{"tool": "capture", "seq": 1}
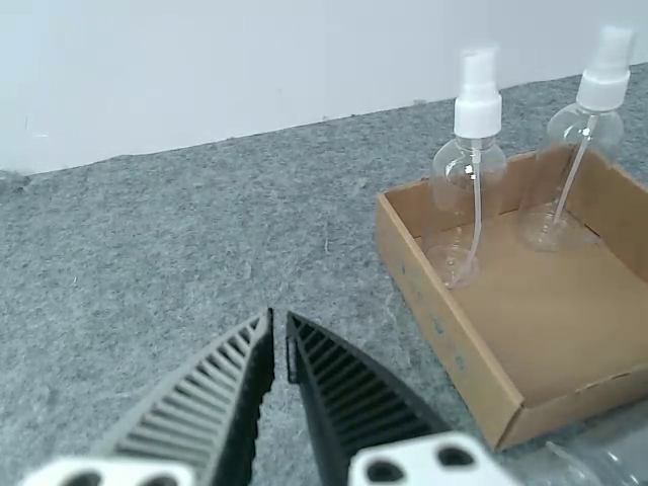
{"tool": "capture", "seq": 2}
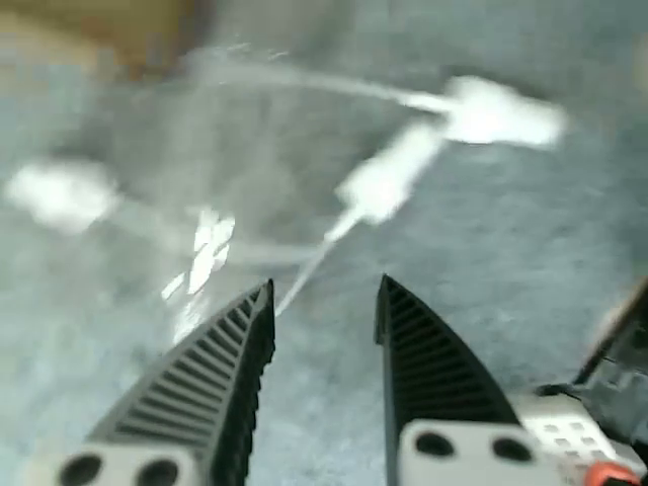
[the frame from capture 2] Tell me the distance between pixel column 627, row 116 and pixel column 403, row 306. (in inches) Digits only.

4.9

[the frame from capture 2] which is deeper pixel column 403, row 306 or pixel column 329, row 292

pixel column 329, row 292

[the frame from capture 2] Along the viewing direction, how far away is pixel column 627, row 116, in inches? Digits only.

6.7

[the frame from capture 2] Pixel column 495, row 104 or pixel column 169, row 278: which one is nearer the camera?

pixel column 495, row 104

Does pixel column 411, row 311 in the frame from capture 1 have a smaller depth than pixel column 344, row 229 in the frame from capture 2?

No.

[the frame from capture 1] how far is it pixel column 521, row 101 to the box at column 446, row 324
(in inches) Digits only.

10.0

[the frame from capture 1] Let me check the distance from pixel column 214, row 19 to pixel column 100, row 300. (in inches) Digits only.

8.8

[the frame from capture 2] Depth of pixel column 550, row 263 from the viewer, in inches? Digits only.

7.5

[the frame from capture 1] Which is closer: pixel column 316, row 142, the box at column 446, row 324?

box at column 446, row 324

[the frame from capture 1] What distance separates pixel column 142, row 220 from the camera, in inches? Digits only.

12.1

